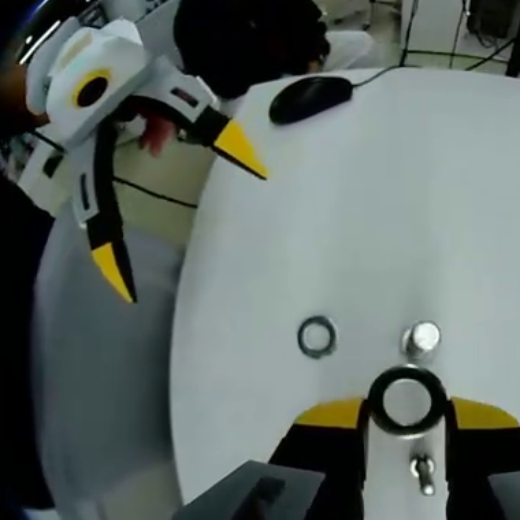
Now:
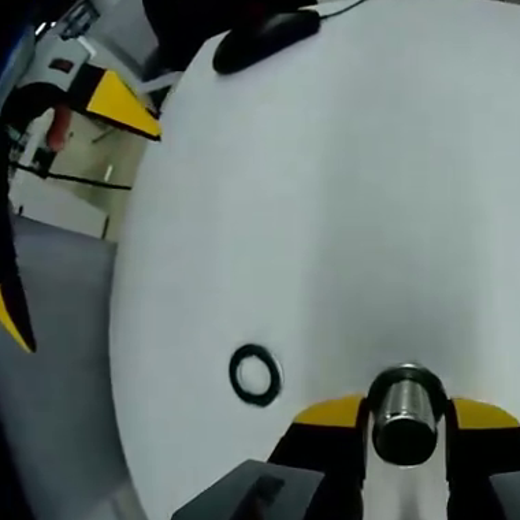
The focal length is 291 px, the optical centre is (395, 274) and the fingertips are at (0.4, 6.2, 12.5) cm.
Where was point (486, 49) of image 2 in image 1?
[475, 118]
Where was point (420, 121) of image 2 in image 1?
[425, 176]
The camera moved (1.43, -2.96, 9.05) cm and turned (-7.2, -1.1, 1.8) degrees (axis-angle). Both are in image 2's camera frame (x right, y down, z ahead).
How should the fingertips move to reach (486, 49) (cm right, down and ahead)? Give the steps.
Same point in image 1: (475, 118)
Lens distortion: too large to triangulate
Estimated depth ≈ 17.8 cm
Right of the camera ≈ 7.5 cm
Down from the camera ≈ -18.5 cm
From the fingertips = (right, down, depth) − fingertips = (7.5, -18.5, 17.8) − (0.4, 6.2, 12.5) = (7.1, -24.7, 5.3) cm
Between the fingers? no
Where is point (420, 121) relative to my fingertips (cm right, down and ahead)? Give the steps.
Same point in image 1: (425, 176)
Lens distortion: too large to triangulate
Estimated depth ≈ 16.4 cm
Right of the camera ≈ 1.6 cm
Down from the camera ≈ -9.6 cm
From the fingertips = (right, down, depth) − fingertips = (1.6, -9.6, 16.4) − (0.4, 6.2, 12.5) = (1.2, -15.8, 3.9) cm
Between the fingers? no
